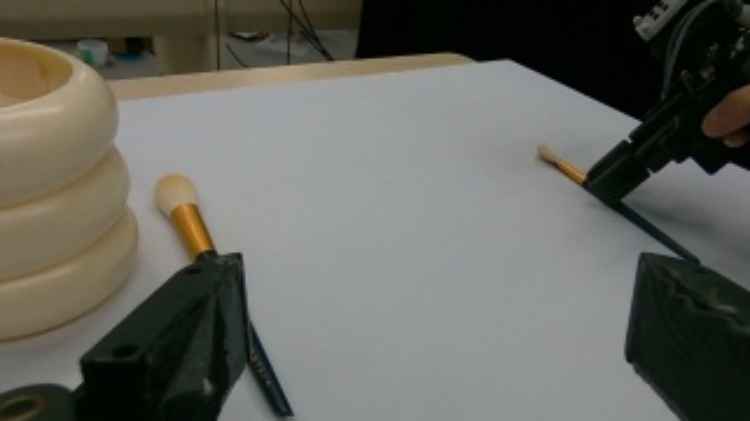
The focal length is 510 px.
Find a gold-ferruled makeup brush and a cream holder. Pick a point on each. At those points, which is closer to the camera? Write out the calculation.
Gold-ferruled makeup brush: pixel (545, 153), depth ≈ 45.1 cm
Cream holder: pixel (19, 218), depth ≈ 18.4 cm
Compare the depths: 18.4 < 45.1
Closer: cream holder
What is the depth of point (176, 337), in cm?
7.1
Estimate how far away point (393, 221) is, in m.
0.338
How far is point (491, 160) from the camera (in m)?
0.437
